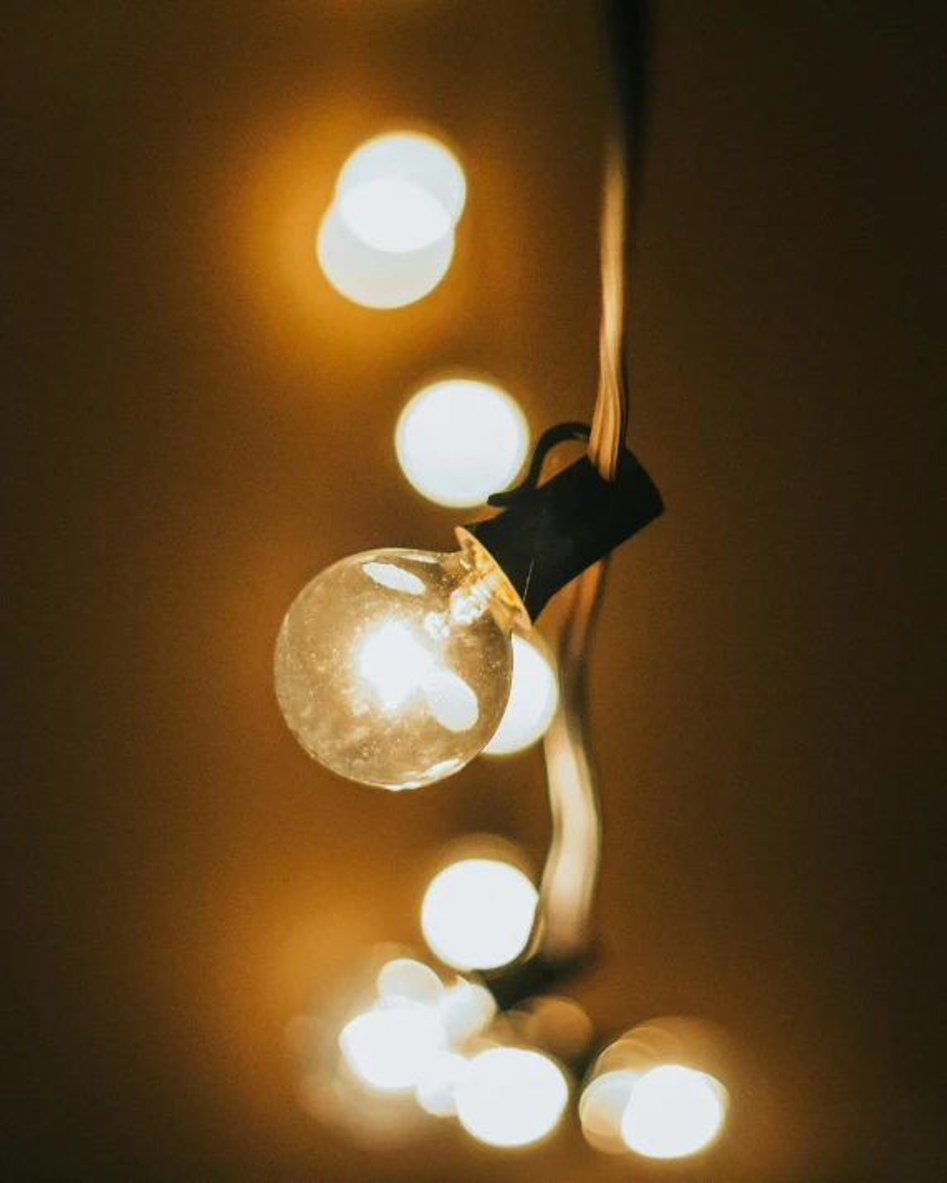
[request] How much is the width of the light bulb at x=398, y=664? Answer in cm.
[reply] 4.0 centimeters
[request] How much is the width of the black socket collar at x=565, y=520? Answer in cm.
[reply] 1.9 centimeters
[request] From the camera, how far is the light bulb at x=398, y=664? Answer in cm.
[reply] 21.4 centimeters
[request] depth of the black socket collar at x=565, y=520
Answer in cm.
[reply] 20.8 centimeters
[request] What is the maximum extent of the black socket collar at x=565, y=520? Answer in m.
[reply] 0.029 meters
